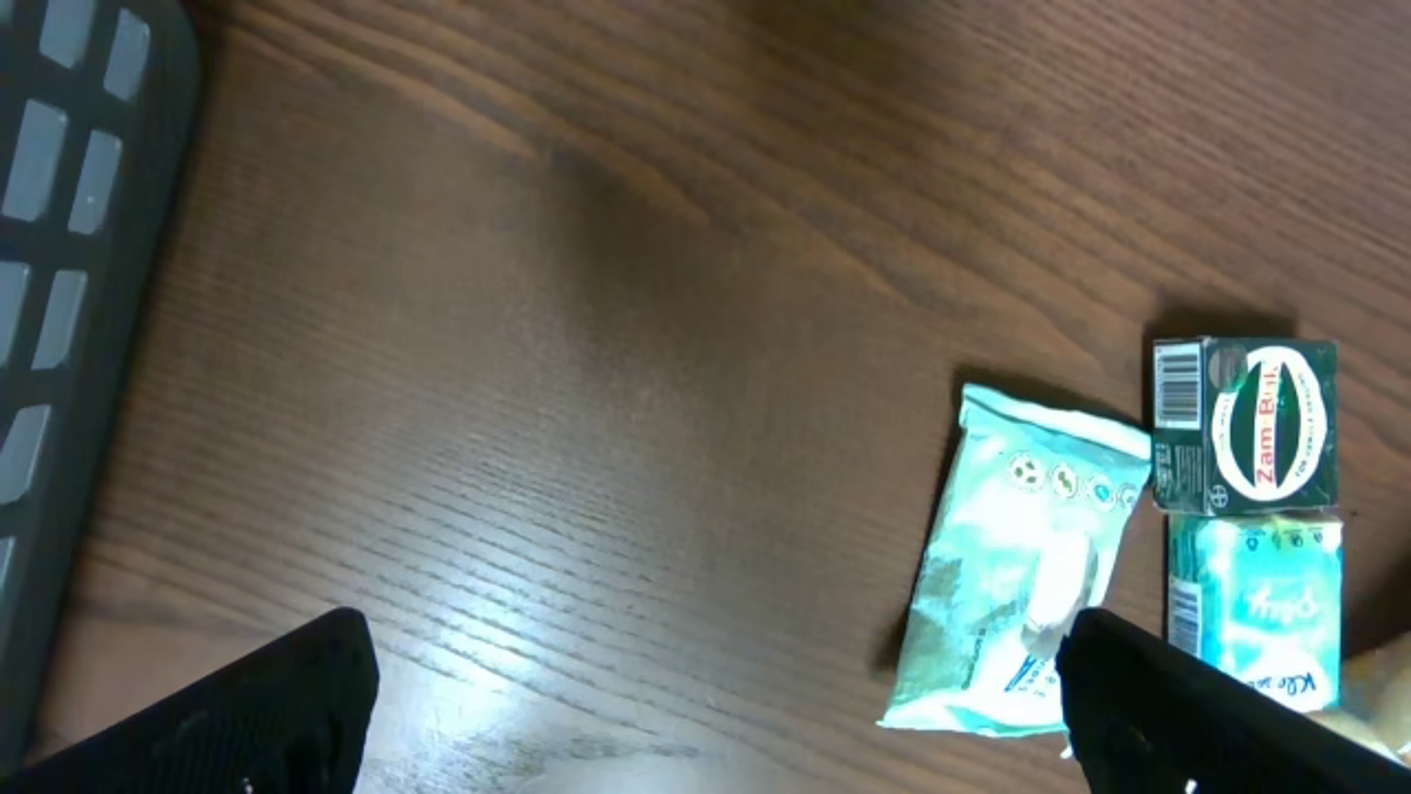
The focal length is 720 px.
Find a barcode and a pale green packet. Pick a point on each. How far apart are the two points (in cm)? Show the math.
Barcode: pixel (1178, 356), depth ≈ 26.1 cm
Pale green packet: pixel (1050, 470), depth ≈ 24.4 cm
Difference in the image plane ≈ 6.9 cm
Depth difference = 26.1 - 24.4 = 1.7 cm
Distance = √(difference in the image plane² + depth difference²) = √(6.9² + 1.7²) = 7.1 cm
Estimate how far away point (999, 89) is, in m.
0.264
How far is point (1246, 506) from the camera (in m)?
0.253
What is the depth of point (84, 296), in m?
0.188
